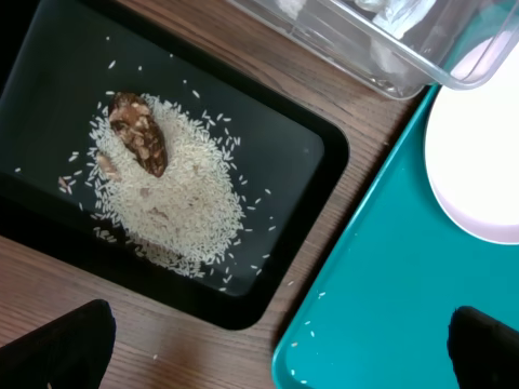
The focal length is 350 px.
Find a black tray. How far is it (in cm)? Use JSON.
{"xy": [30, 77], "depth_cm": 26.6}
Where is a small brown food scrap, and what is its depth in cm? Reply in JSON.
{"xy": [134, 125], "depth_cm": 26.1}
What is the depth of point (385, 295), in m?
0.339
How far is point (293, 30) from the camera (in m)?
0.277
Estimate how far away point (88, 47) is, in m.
0.266
